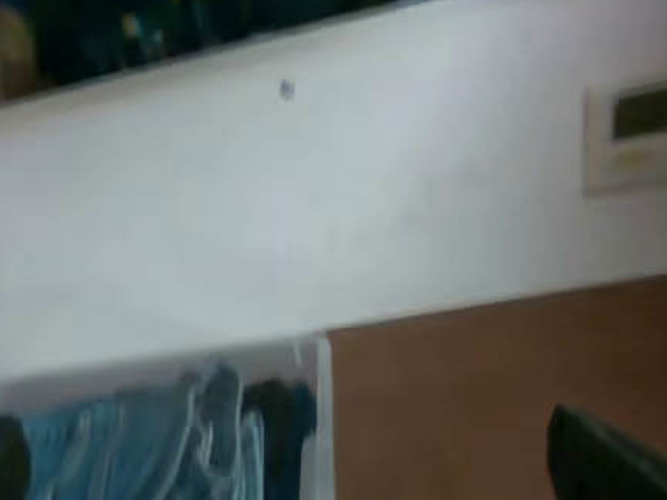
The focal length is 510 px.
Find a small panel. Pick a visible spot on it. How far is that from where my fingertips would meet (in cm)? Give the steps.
Where the fingertips would meet: pixel (265, 442), depth ≈ 9.5 cm
Small panel: pixel (644, 131), depth ≈ 59.1 cm
Ahead = object depth − fingertip depth = 59.1 − 9.5 = 49.6 cm
Right of the fingertips ≈ 44.8 cm
Down from the fingertips ≈ -18.4 cm
Distance = √(ahead² + right² + down²) = √(49.6² + 44.8² + (-18.4)²) = 69.3 cm
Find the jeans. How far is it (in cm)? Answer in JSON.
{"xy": [148, 461], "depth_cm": 35.7}
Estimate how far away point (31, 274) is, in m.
0.716
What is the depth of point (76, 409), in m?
0.443
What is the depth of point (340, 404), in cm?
57.2
